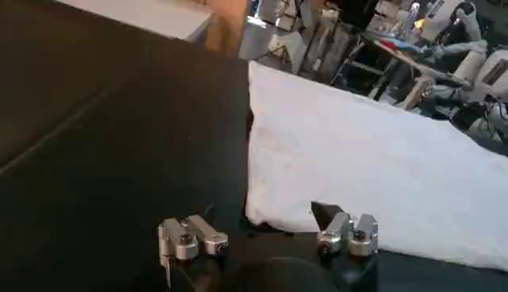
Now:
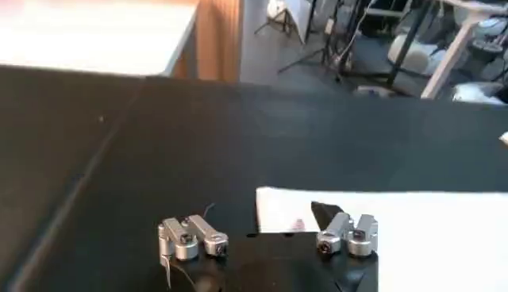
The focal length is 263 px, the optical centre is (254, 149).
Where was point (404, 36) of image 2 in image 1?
[380, 88]
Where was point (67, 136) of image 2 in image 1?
[125, 50]
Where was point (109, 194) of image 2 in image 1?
[150, 76]
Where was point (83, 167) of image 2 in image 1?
[135, 64]
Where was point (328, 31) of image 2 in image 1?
[316, 67]
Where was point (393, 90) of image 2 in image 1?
hidden
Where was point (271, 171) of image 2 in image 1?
[242, 93]
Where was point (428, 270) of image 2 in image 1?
[311, 140]
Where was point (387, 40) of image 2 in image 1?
[367, 91]
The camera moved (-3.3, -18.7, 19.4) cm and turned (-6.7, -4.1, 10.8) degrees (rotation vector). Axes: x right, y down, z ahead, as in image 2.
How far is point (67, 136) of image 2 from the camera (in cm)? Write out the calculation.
Same point in image 1: (125, 50)
Lens distortion: small
With the camera's turn undone = (125, 50) rotated by (6.7, 4.1, -10.8) degrees = (123, 43)
Parallax in y = 43 - 136 = -93 px
Pixels from centre = 43 - 149 = -106 px
Depth = (focal length * move down - pixels from centre * move ahead) / parallax = (263 * (-18.7) - (-106) * 19.4) / (-93) = (-4918.1 - (-2056.4)) / (-93) = -2861.7 / (-93) = 30.8 cm
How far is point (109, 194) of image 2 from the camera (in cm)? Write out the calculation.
Same point in image 1: (150, 76)
Lens distortion: small
With the camera's turn undone = (150, 76) rotated by (6.7, 4.1, -10.8) degrees = (153, 64)
Parallax in y = 64 - 194 = -130 px
Pixels from centre = 64 - 149 = -85 px
Depth = (focal length * move down - pixels from centre * move ahead) / parallax = (263 * (-18.7) - (-85) * 19.4) / (-130) = (-4918.1 - (-1649)) / (-130) = -3269.1 / (-130) = 25.1 cm
